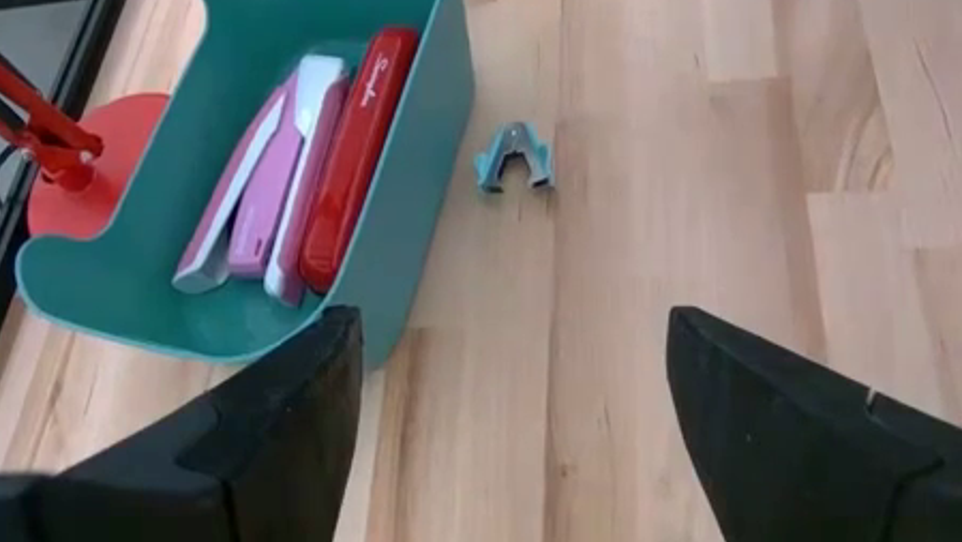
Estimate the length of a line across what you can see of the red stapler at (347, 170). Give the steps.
Real size ≈ 16.4 cm
Edges: (308, 285), (397, 28)
Apparent size = √((397 − 308)² + (285 − 28)²) = 272 px
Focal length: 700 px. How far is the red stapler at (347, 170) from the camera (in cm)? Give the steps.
Distance = focal length × real size / apparent size = 700 × 16.4 / 272 = 42.2 cm
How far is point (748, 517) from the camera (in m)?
0.083
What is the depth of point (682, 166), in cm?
40.6
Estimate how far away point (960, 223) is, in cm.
35.4
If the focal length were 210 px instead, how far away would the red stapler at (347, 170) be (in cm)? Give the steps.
Distance = focal length × real size / apparent size = 210 × 16.4 / 272 = 12.7 cm
